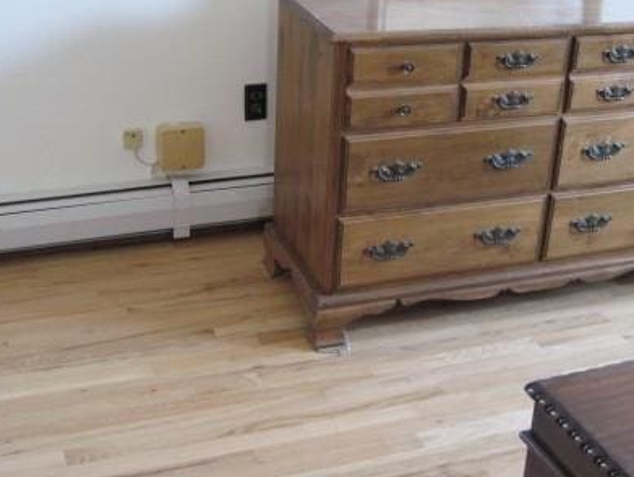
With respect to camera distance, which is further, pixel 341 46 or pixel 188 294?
pixel 188 294

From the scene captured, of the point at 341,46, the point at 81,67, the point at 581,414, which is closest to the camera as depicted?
the point at 581,414

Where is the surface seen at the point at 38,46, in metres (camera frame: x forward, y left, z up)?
(2.86, 0.72, 0.50)

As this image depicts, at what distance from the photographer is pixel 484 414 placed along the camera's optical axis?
250 cm

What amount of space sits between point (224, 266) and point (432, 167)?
75 centimetres

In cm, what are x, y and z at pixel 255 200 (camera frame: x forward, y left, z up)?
(325, 18, 11)

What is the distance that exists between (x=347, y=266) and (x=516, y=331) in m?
0.50

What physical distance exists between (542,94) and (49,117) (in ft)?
4.28

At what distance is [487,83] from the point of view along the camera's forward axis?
2608 millimetres

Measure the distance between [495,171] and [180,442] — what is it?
102 centimetres

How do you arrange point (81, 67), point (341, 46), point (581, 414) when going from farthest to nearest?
point (81, 67) > point (341, 46) > point (581, 414)

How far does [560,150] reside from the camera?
2755 millimetres

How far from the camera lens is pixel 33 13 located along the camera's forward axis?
2.83 metres

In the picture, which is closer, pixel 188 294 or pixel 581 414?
pixel 581 414

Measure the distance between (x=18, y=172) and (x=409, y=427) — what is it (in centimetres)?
130

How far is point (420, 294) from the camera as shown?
2754mm

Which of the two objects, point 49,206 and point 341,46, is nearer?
point 341,46

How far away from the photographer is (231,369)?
8.64 ft

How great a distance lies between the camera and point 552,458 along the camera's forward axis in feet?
5.41

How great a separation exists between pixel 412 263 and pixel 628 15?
830 mm

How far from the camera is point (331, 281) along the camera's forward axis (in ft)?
8.78

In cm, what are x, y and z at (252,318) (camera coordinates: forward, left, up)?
(285, 17, -21)

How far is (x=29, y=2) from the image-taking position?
2.81 meters
